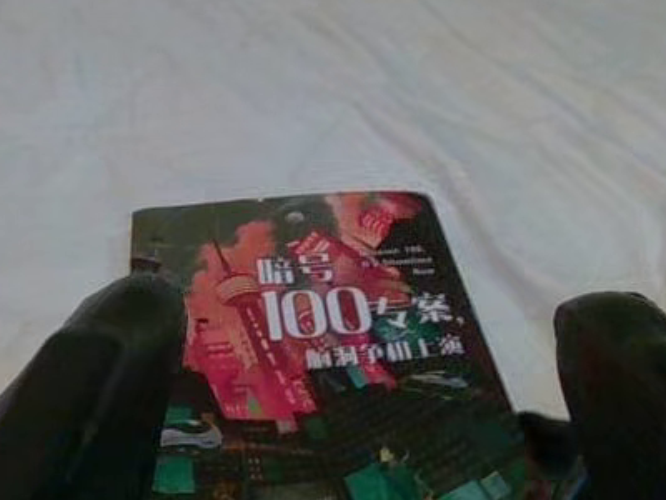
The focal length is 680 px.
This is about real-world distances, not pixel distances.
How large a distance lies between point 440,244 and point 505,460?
0.334ft

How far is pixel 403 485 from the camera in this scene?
23.2cm

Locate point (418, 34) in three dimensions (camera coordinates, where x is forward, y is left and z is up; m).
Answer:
(0.467, -0.059, 0.149)

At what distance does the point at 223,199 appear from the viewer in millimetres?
322

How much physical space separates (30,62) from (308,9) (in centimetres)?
19.1

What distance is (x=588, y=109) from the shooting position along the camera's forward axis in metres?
0.426

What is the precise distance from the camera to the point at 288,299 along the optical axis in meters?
0.279

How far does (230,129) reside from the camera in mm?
363

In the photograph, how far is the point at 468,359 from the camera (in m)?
0.268

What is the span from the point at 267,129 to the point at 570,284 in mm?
175

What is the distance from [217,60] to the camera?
0.411 m

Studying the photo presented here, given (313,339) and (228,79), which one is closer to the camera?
(313,339)

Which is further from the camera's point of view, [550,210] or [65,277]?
[550,210]

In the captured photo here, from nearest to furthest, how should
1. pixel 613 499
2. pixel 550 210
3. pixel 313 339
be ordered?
pixel 613 499
pixel 313 339
pixel 550 210

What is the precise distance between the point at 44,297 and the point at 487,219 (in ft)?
0.683

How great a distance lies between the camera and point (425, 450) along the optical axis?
241 millimetres

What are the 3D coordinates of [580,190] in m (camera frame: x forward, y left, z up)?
(0.367, -0.133, 0.032)

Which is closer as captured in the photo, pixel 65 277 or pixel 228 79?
pixel 65 277

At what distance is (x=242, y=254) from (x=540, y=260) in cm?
14.2

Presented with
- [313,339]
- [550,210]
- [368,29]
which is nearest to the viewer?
[313,339]

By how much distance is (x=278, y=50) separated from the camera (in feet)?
1.403

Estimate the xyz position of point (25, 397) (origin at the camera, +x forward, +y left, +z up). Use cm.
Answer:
(6.6, 3.0, -1.5)

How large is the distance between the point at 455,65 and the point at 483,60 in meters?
0.024
